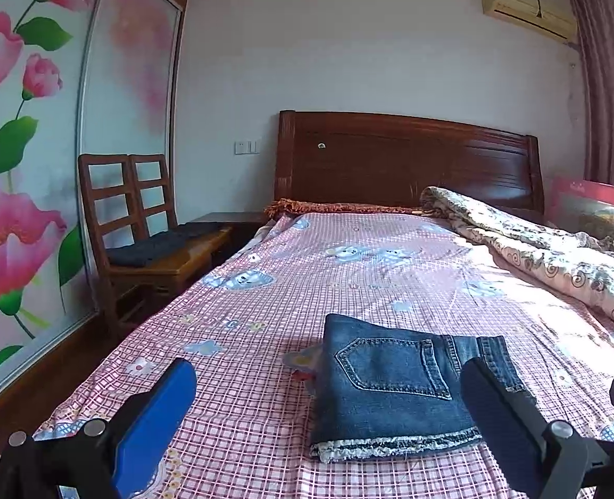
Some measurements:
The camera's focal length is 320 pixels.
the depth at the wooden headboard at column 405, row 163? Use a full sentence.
The depth of the wooden headboard at column 405, row 163 is 178.3 centimetres.
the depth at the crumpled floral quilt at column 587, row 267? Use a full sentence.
The depth of the crumpled floral quilt at column 587, row 267 is 62.0 centimetres.
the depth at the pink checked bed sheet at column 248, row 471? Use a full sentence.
The depth of the pink checked bed sheet at column 248, row 471 is 24.7 centimetres.
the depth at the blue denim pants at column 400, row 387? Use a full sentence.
The depth of the blue denim pants at column 400, row 387 is 31.8 centimetres.
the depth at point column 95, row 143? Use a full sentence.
The depth of point column 95, row 143 is 123.8 centimetres.
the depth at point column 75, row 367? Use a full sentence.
The depth of point column 75, row 367 is 102.2 centimetres.
